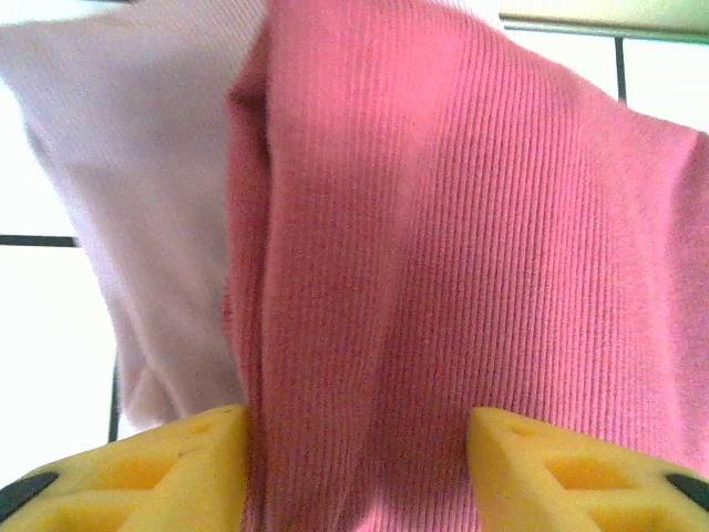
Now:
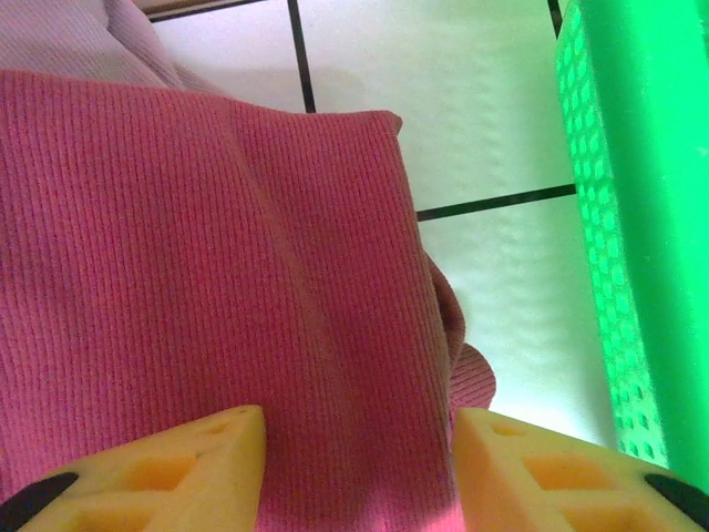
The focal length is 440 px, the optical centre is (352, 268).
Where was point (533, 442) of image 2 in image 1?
on the gripper
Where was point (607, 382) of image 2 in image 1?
out of view
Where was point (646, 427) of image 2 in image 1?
out of view
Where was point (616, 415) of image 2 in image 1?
out of view
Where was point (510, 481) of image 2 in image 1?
on the gripper
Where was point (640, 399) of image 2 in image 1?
out of view
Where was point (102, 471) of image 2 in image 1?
on the gripper
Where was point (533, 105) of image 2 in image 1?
out of view
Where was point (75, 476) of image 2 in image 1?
on the gripper
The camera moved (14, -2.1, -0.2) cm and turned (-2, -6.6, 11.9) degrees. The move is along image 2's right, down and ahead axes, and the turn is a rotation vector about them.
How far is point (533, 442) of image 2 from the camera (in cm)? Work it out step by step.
In image 1: it moves with the camera, so can't triangulate
Depth ≈ 7.4 cm
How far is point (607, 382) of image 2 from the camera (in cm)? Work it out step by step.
In image 1: out of view, so can't triangulate
Depth ≈ 15.2 cm
